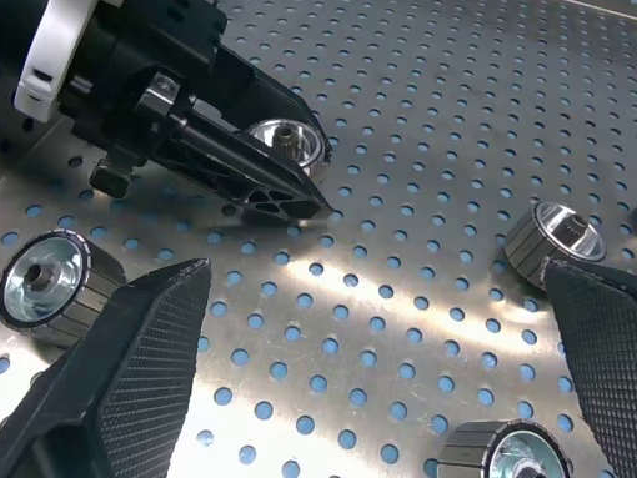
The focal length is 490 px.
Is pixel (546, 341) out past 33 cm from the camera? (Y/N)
N
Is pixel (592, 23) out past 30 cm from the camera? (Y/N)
Y
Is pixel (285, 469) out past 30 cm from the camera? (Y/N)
N
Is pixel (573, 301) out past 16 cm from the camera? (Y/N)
N
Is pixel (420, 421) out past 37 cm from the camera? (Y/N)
N
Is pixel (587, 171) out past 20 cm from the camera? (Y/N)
Y
